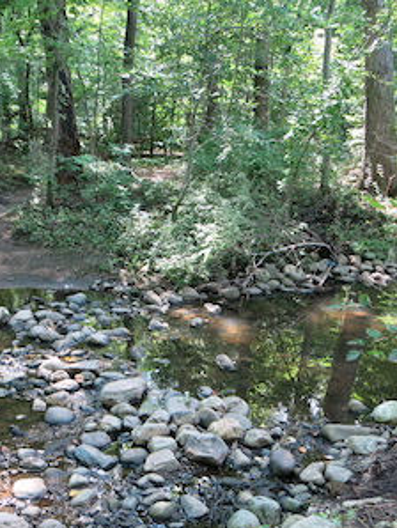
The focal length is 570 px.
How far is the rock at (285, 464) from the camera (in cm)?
457.8
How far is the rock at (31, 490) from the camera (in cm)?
427.3
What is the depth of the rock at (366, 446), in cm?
477.0
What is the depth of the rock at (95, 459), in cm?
471.5
